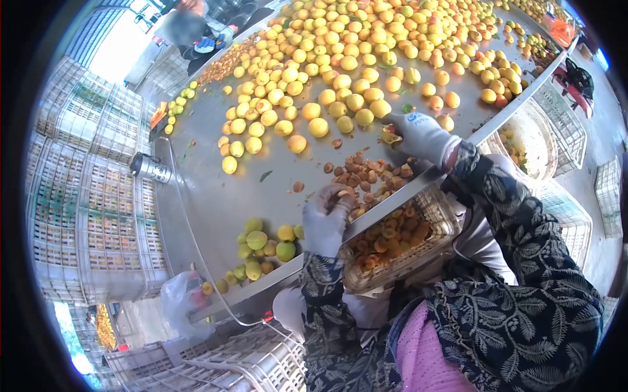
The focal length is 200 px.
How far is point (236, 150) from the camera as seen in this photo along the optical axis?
0.507m

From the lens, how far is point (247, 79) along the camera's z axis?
0.647 metres

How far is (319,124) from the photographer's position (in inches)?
17.82

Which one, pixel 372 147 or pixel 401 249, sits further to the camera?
pixel 401 249

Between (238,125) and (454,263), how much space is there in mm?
676

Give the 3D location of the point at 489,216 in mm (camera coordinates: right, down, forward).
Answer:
(262, 31, 253)

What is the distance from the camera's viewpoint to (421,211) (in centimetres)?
74.6

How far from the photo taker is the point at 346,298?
0.425 meters

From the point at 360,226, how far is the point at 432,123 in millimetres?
235

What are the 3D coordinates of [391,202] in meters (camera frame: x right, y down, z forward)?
(0.116, 0.009, 0.369)

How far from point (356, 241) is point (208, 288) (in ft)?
1.691

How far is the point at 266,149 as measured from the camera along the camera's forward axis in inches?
21.07

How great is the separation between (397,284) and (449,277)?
0.645 ft

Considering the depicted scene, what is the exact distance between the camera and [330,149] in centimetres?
47.3

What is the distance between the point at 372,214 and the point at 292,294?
223 mm

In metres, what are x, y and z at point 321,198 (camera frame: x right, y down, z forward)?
(-0.014, 0.001, 0.314)

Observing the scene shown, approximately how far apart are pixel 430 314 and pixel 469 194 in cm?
20.6

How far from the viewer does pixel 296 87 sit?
50.6cm

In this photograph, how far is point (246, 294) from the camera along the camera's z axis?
40.7 centimetres
